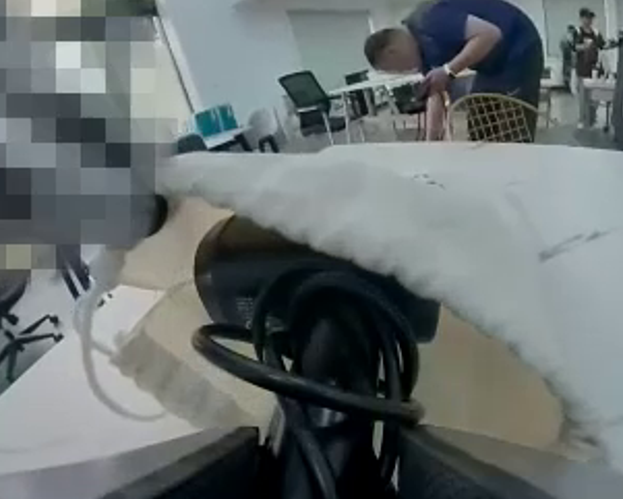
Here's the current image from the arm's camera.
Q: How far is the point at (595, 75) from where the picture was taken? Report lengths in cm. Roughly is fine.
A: 233 centimetres
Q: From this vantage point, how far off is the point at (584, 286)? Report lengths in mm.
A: 176 millimetres
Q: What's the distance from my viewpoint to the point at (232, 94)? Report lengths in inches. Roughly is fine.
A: 187 inches
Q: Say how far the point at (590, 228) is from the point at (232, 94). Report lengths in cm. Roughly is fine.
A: 538 centimetres
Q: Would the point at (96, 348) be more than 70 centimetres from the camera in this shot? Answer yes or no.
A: no
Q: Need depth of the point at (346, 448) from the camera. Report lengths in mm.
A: 85 millimetres
